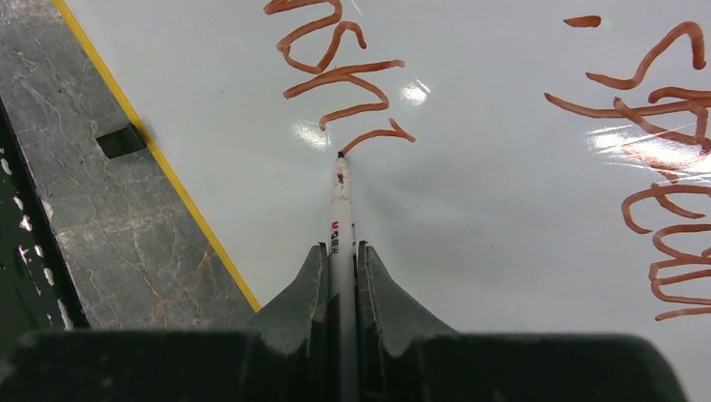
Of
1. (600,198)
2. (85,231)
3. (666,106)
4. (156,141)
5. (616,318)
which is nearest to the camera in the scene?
(666,106)

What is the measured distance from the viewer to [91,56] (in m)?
0.21

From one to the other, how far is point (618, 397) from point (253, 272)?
22.8cm

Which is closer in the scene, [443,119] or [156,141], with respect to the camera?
[443,119]

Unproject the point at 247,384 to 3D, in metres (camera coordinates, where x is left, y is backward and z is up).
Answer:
(0.008, -0.031, -0.014)

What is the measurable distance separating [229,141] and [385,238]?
90 mm

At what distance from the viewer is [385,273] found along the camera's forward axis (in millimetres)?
110

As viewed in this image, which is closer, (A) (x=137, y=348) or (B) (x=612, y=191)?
(A) (x=137, y=348)

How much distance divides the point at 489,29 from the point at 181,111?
147mm

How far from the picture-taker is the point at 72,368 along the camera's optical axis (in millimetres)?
32

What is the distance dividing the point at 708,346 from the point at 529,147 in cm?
11.5

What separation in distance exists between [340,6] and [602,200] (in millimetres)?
124

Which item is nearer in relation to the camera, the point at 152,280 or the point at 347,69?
the point at 347,69

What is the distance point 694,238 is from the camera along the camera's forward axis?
0.513ft

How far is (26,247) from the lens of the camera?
0.24 metres

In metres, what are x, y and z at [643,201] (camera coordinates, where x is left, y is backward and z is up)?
(-0.108, -0.156, 0.000)

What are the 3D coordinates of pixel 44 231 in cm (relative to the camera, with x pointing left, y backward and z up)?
(18.1, -23.8, -1.8)

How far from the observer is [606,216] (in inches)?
6.41

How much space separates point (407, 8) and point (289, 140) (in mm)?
77

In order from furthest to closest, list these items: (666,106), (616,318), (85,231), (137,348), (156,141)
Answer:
(85,231) → (156,141) → (616,318) → (666,106) → (137,348)

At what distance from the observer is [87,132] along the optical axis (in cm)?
23.5

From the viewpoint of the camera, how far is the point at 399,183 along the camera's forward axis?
18.5 centimetres

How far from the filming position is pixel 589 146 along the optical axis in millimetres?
153
